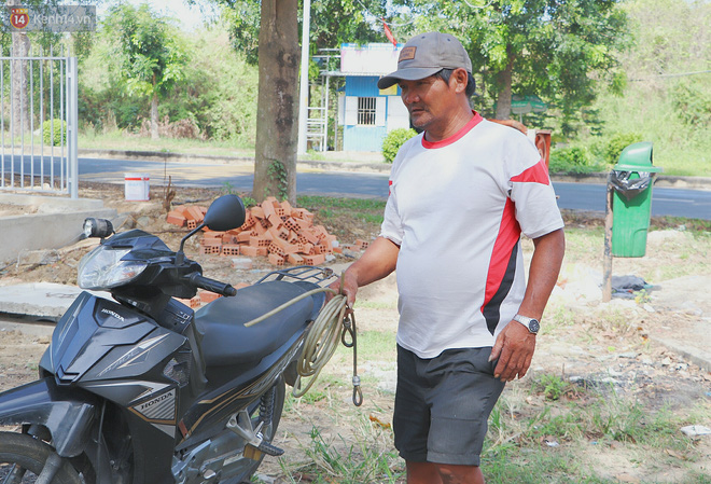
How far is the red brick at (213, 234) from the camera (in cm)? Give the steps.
Endpoints: (203, 234), (223, 234)
Physical span ≈ 24.2 cm
Span in pixels = 223 − 203 = 20 px
Focal length ≈ 700 px
Distance = focal length × physical span / span in pixels = 700 × 24.2 / 20 = 847.0 cm
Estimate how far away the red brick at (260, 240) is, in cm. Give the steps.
Endpoints: (248, 242), (272, 238)
Physical span ≈ 26.9 cm
Span in pixels = √((272 − 248)² + (242 − 238)²) = 24 px
Distance = focal length × physical span / span in pixels = 700 × 26.9 / 24 = 784.6 cm
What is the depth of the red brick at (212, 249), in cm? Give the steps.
Endpoints: (200, 249), (221, 250)
Physical span ≈ 22.9 cm
Span in pixels = √((221 − 200)² + (250 − 249)²) = 21 px
Distance = focal length × physical span / span in pixels = 700 × 22.9 / 21 = 763.3 cm
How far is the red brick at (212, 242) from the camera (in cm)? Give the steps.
Endpoints: (201, 242), (221, 242)
Physical span ≈ 23.6 cm
Span in pixels = 221 − 201 = 20 px
Distance = focal length × physical span / span in pixels = 700 × 23.6 / 20 = 826.0 cm
